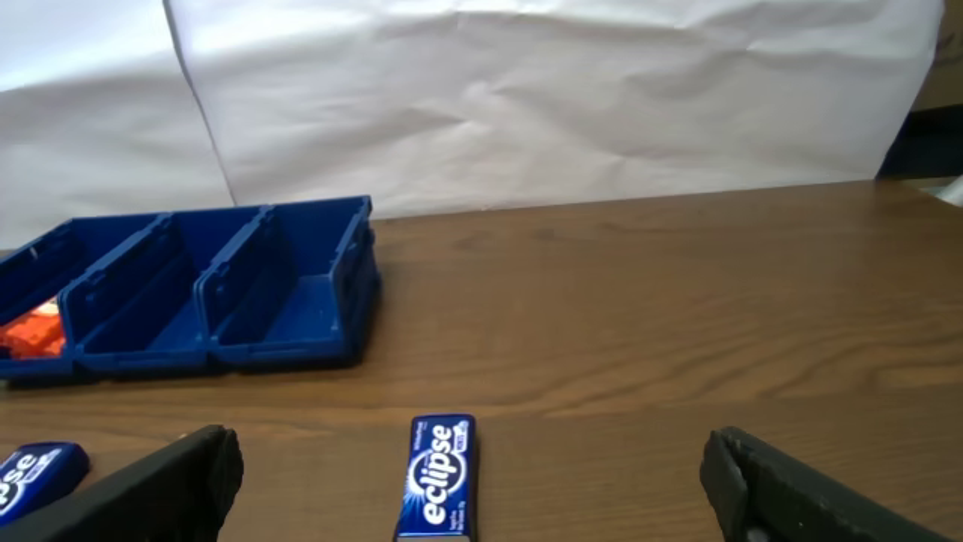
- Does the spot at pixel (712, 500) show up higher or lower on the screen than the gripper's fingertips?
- The spot at pixel (712, 500) is lower in the photo.
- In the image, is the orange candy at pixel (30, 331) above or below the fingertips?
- In the image, the orange candy at pixel (30, 331) is above the fingertips.
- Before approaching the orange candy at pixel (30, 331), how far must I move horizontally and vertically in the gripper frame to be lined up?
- It's 35.1 cm left and 14.4 cm down in the gripper's frame.
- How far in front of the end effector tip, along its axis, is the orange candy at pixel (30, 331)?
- That'd be 23.3 cm.
